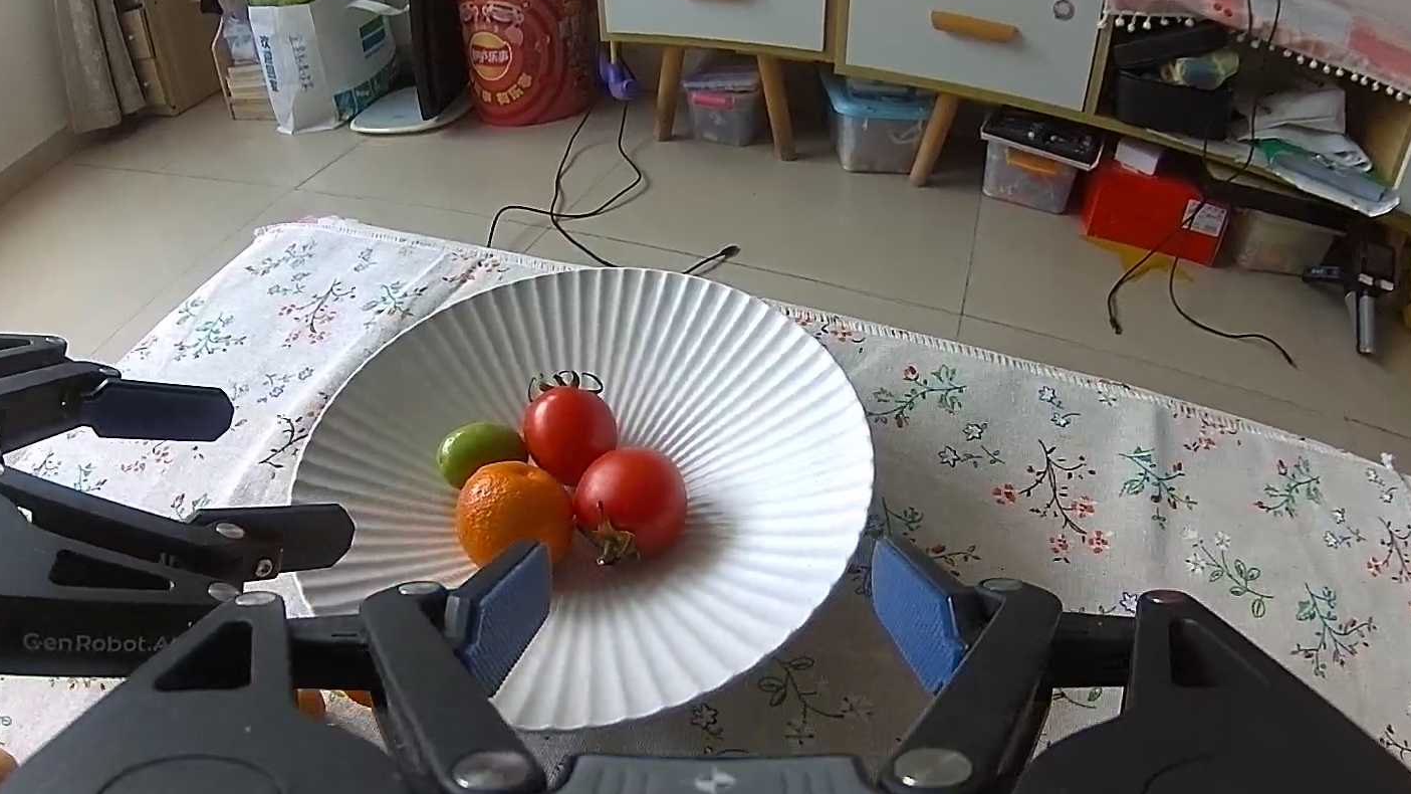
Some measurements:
Carrying the white ribbed plate @ (719,381) to the orange fruit @ (507,504) means a horizontal move to the left in the frame.
Toward the white ribbed plate @ (719,381), the orange fruit @ (507,504) must move in the image in this vertical direction: up.
The answer for where the white ribbed plate @ (719,381) is vertically in the image relative to the tomato @ (630,504) is up.
